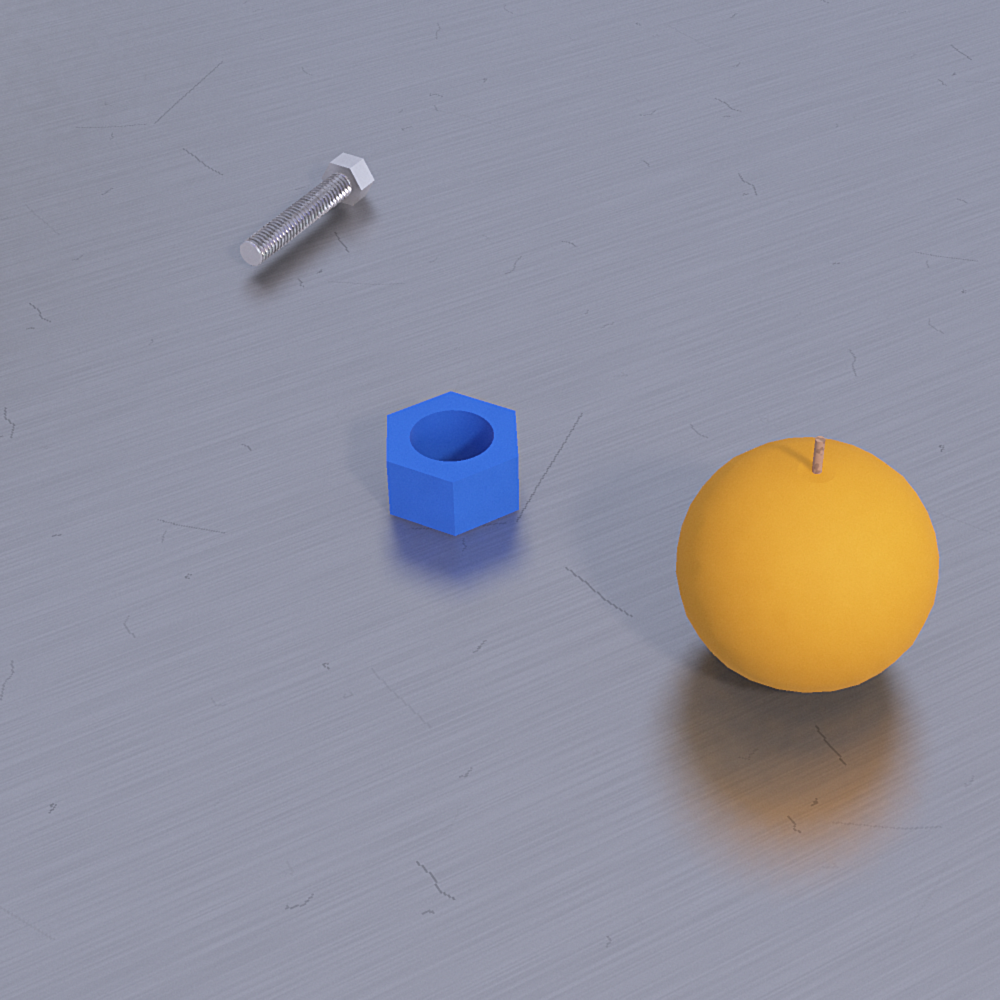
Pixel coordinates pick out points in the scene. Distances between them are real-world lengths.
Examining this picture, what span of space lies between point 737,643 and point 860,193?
281 millimetres

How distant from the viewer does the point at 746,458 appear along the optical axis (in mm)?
491

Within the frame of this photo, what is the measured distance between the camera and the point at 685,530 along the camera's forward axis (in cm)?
49.3

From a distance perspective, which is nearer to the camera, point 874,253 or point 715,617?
point 715,617

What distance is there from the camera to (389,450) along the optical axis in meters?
0.557

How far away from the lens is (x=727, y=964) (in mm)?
439

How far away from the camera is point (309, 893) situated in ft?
1.500

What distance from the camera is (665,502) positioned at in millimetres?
569

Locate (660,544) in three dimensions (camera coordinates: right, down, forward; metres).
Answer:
(0.047, 0.013, 0.554)

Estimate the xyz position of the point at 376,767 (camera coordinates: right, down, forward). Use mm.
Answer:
(-32, 69, 488)

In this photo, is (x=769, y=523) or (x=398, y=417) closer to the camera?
(x=769, y=523)

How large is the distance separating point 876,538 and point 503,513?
13.2cm

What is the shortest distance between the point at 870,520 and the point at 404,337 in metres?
0.217

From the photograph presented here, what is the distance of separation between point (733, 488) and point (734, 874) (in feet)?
0.316

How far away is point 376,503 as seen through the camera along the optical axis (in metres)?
0.571

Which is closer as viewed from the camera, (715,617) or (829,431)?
(715,617)

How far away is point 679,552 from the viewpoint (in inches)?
19.51

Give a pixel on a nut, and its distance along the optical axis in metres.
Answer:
[455,484], 0.546 metres
